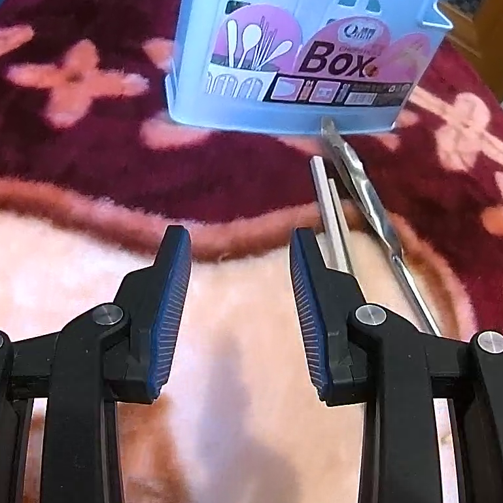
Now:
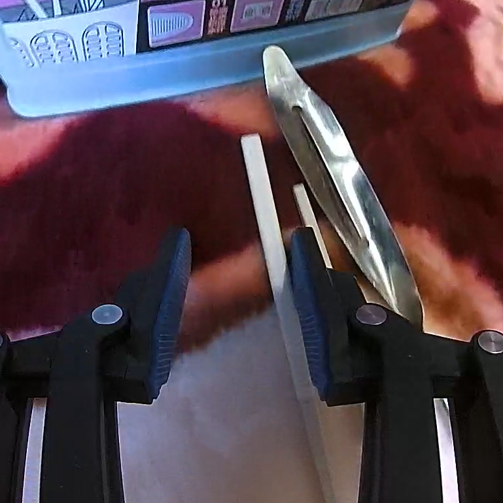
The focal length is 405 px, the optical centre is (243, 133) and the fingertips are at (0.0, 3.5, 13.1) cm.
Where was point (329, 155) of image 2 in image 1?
[353, 171]
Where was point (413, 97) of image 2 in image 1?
[398, 157]
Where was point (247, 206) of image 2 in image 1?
[311, 188]
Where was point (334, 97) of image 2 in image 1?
[355, 149]
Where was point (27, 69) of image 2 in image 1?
[204, 92]
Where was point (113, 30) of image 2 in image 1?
[258, 84]
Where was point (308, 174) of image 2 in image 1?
[344, 179]
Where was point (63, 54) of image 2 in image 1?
[227, 89]
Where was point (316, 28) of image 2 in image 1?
[349, 110]
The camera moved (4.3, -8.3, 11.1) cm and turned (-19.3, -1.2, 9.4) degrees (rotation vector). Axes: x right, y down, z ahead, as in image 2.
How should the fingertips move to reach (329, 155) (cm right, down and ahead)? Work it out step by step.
In image 1: (353, 171)
Lens distortion: small
With the camera's turn undone = (353, 171) rotated by (19.3, 1.2, -9.4) degrees = (359, 13)
Shift in y = 13 − 155 = -142 px
Pixels from centre = 13 − 133 = -120 px
Depth = (focal length × move down − pixels from centre × move ahead) / shift = (405 × (-8.3) − (-120) × 11.1) / (-142) = (-3361.5 − (-1332)) / (-142) = -2029.5 / (-142) = 14.3 cm
Right of the camera = (x − centre x) × depth / focal length = (329 − 243) × 14.3 / 405 = 3.0 cm
Down from the camera = (y − centre y) × depth / focal length = (155 − 133) × 14.3 / 405 = 0.8 cm
From the fingertips = (right, down, depth) − fingertips = (3.0, 0.8, 14.3) − (0.0, 3.5, 13.1) = (3.0, -2.7, 1.2) cm
Would closing now pinch that exact spot? no
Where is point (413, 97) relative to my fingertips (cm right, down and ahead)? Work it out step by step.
In image 1: (398, 157)
Lens distortion: large, but it mostly cancels out here
With the camera's turn undone = (398, 157) rotated by (19.3, 1.2, -9.4) degrees = (406, -11)
Shift in y = -11 − 97 = -108 px
Pixels from centre = -11 − 133 = -144 px
Depth = (focal length × move down − pixels from centre × move ahead) / shift = (405 × (-8.3) − (-144) × 11.1) / (-108) = (-3361.5 − (-1598.4)) / (-108) = -1763.1 / (-108) = 16.3 cm
Right of the camera ≈ 7.3 cm
Down from the camera ≈ -1.6 cm
From the fingertips = (right, down, depth) − fingertips = (7.3, -1.6, 16.3) − (0.0, 3.5, 13.1) = (7.3, -5.1, 3.2) cm
Would closing now pinch that exact spot? no
